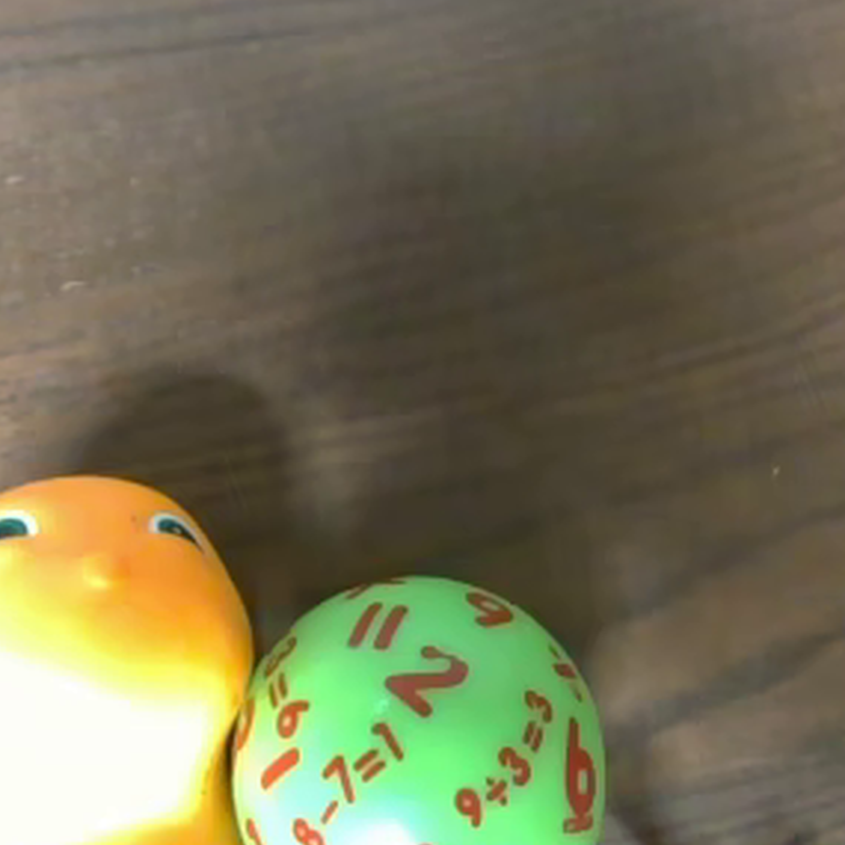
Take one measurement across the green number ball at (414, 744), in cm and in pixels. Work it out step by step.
True span ≈ 6.2 cm
Opposite edges: (235, 744), (603, 744)
Span in pixels = 603 − 235 = 368 px
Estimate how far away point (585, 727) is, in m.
0.163
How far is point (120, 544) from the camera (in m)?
0.161
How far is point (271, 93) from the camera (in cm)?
24.5
